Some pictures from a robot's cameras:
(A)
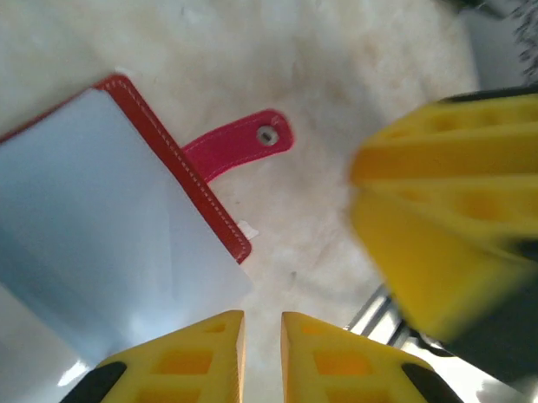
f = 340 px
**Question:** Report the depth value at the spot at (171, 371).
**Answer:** 2.8 inches.

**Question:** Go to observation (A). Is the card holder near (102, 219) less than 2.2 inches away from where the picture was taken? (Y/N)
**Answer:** N.

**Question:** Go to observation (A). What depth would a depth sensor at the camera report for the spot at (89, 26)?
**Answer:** 5.5 inches.

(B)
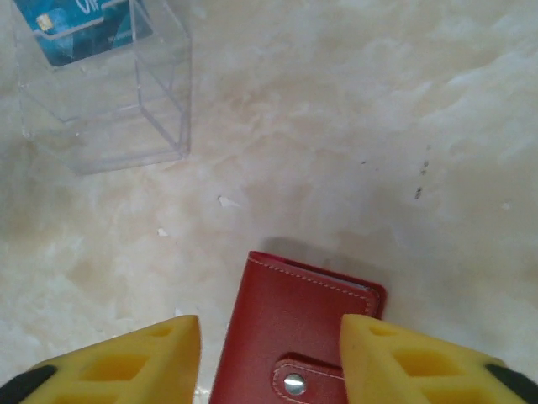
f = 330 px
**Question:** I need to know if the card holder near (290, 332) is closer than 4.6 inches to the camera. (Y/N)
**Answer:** N.

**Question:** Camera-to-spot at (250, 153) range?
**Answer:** 8.4 inches.

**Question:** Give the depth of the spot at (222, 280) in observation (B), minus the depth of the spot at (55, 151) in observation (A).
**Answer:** 3.4 inches.

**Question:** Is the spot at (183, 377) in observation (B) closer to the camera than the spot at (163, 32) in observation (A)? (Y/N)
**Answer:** Y.

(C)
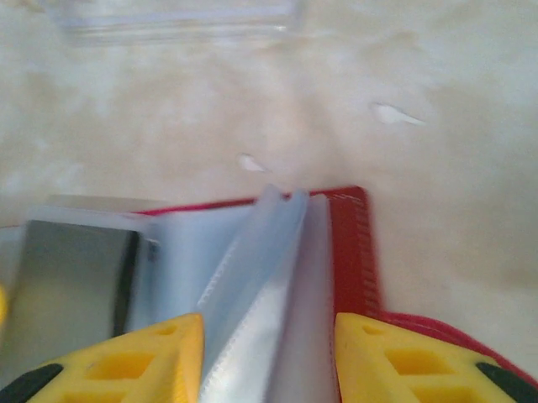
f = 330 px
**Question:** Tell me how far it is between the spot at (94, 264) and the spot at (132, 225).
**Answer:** 0.8 inches.

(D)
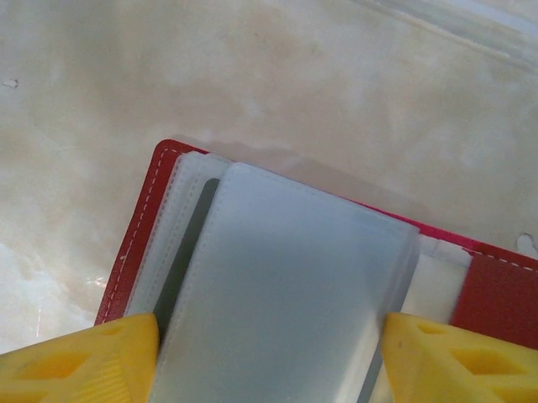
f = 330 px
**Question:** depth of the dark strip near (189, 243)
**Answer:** 3.9 inches.

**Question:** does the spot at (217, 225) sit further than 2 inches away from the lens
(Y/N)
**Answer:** Y.

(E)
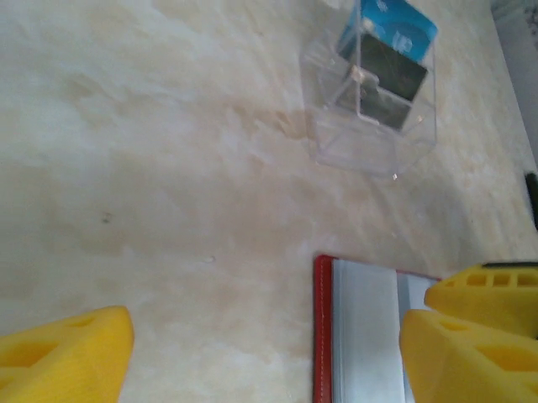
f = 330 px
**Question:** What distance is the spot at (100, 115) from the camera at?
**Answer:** 6.6 inches.

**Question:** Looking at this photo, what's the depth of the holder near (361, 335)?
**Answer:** 8.7 inches.

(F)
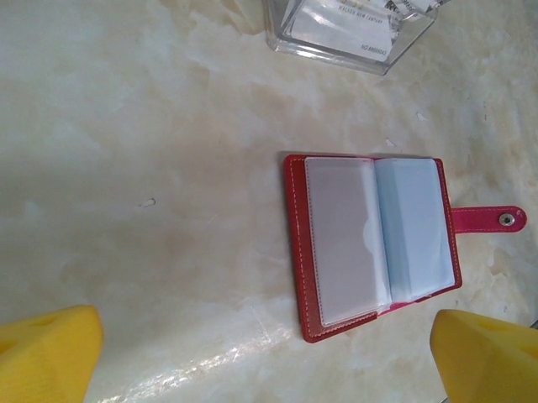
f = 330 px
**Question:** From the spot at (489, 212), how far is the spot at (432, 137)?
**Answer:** 3.0 inches.

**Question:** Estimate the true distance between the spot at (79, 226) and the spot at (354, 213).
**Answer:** 5.8 inches.

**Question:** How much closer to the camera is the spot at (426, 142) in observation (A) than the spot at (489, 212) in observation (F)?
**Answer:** 6.5 inches.

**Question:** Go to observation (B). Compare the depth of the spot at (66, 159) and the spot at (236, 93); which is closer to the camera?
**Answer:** The spot at (236, 93).

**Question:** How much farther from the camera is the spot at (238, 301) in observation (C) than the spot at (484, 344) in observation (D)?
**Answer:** 1.5 inches.

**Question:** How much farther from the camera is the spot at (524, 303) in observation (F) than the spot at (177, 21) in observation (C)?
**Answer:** 7.6 inches.

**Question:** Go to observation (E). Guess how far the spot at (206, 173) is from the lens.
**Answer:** 7.7 inches.

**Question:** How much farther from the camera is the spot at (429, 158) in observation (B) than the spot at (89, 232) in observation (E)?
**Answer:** 0.9 inches.

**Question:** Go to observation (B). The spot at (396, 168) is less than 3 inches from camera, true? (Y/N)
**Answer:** N.

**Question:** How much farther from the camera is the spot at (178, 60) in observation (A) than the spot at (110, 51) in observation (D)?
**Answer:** 2.2 inches.

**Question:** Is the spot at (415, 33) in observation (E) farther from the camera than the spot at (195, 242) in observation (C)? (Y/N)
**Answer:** Y.

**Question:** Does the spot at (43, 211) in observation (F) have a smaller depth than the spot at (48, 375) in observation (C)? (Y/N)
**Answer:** N.

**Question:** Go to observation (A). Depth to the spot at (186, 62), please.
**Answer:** 6.6 inches.

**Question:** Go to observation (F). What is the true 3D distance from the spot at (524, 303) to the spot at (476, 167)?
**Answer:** 5.9 inches.

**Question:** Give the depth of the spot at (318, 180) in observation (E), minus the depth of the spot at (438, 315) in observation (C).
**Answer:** 5.8 inches.

